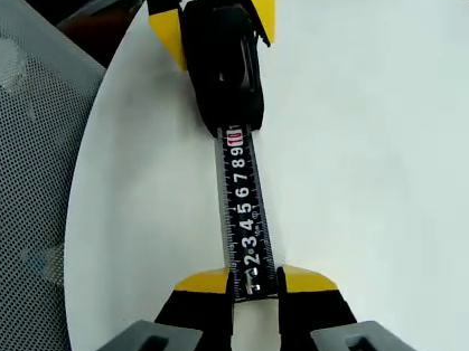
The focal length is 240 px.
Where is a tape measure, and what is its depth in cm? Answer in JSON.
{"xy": [249, 252], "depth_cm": 12.2}
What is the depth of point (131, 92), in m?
0.215
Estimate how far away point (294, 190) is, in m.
0.150
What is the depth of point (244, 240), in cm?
12.6
